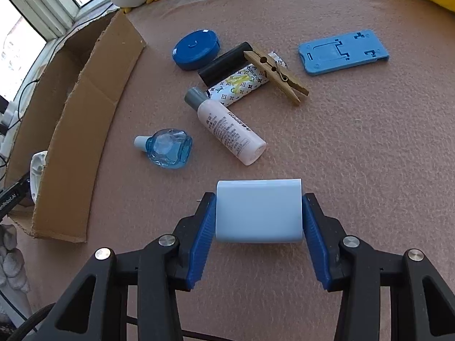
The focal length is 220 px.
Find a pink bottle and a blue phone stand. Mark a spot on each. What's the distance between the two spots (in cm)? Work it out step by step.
Pink bottle: at (230, 128), depth ≈ 14.6 cm
Blue phone stand: at (343, 52), depth ≈ 17.2 cm
Offset in the image plane ≈ 11.3 cm
Depth offset = 17.2 - 14.6 = 2.6 cm
Distance = √(offset in the image plane² + depth offset²) = √(11.3² + 2.6²) = 11.6 cm
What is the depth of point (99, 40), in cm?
16.8
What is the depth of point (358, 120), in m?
0.152
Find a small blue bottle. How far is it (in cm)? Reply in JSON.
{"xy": [167, 148], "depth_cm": 15.9}
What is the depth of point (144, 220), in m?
0.154
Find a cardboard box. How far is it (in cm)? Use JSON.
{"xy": [87, 113], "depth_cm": 16.5}
